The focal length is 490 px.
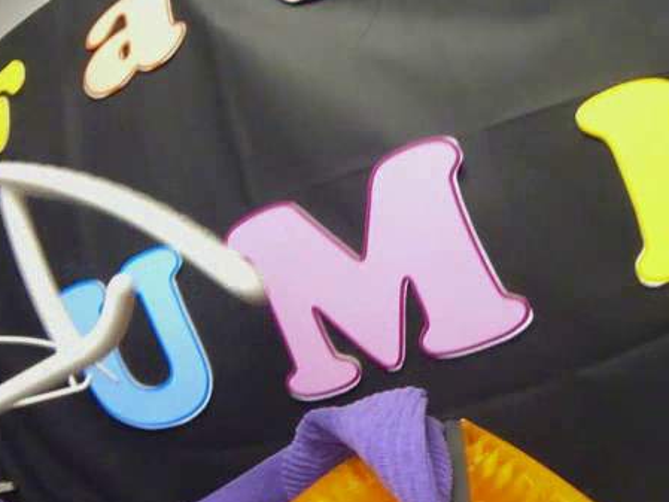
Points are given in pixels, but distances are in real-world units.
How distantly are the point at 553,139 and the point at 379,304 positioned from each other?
31.7 centimetres

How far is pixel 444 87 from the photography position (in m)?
0.574

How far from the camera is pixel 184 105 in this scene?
69.5 centimetres

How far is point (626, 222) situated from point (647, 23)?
33.8 centimetres

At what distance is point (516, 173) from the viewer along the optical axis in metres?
0.538

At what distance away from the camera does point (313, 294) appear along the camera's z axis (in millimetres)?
596

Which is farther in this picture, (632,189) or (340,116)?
(340,116)

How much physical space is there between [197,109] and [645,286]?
689 millimetres

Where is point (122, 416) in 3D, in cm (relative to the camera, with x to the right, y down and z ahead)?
(-36.0, 31.0, 69.2)

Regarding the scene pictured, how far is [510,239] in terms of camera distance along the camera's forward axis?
0.536m

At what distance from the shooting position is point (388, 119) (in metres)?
0.591

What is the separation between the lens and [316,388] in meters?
0.592

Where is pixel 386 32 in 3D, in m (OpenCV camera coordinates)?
(0.063, -0.351, 0.610)

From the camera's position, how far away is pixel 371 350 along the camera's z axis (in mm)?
572

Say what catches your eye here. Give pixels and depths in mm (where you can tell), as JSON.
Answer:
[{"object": "garment", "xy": [379, 444], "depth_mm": 115}, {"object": "white hanger", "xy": [30, 262]}]

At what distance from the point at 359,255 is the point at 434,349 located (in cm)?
15.8

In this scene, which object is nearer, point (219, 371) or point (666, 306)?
point (666, 306)
